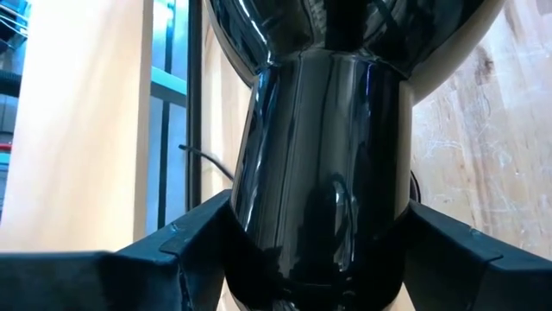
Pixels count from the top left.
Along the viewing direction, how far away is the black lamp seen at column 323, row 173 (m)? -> 0.074
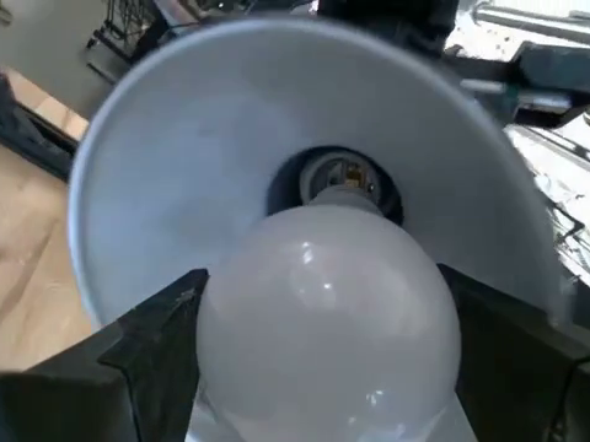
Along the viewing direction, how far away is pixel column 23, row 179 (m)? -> 0.413
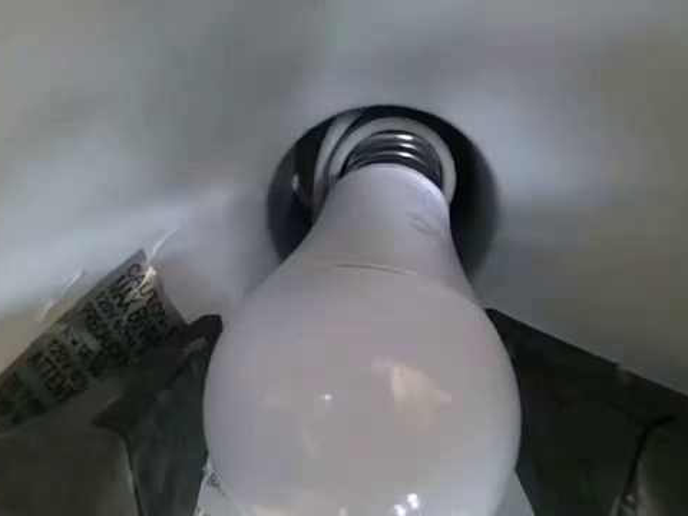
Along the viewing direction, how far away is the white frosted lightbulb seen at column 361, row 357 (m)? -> 0.076
